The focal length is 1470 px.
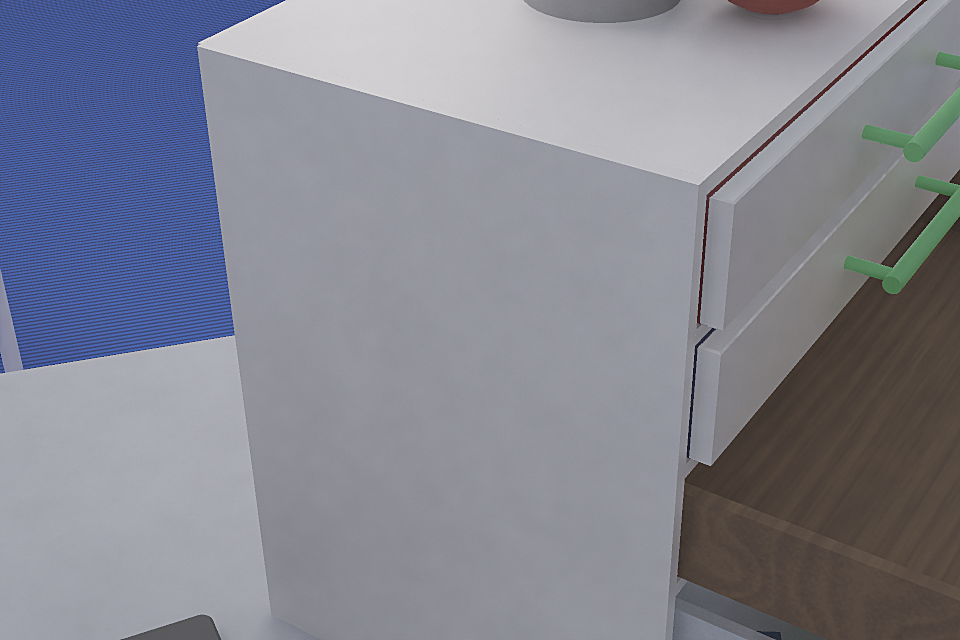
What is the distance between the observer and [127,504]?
3.596ft

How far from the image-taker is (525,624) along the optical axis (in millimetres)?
845

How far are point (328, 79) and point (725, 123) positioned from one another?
198 mm

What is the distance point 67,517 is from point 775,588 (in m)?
0.57

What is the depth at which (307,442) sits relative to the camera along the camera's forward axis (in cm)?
88.1

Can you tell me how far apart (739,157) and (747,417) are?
0.15m

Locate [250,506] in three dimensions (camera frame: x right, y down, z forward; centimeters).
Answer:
(-17.1, 13.9, 109.2)

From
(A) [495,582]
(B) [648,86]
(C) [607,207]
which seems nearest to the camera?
(C) [607,207]

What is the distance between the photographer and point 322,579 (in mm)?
942

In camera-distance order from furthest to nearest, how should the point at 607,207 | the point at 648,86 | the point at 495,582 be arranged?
the point at 495,582
the point at 648,86
the point at 607,207

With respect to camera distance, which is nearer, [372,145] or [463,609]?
[372,145]

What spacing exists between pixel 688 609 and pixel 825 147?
10.09 inches

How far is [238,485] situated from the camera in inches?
43.80

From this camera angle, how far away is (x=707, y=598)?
873 mm

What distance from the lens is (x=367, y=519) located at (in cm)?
88.4

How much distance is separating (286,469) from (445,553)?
120 millimetres

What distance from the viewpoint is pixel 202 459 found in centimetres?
114.0

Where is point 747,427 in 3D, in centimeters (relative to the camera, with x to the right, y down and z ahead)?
(16.1, 6.5, 88.0)

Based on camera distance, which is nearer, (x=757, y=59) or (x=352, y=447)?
(x=757, y=59)

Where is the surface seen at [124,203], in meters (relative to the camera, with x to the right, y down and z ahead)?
(-0.731, -0.240, 3.016)

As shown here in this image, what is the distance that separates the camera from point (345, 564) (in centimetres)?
91.9

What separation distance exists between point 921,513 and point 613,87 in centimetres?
29.9

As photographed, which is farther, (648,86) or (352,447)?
(352,447)
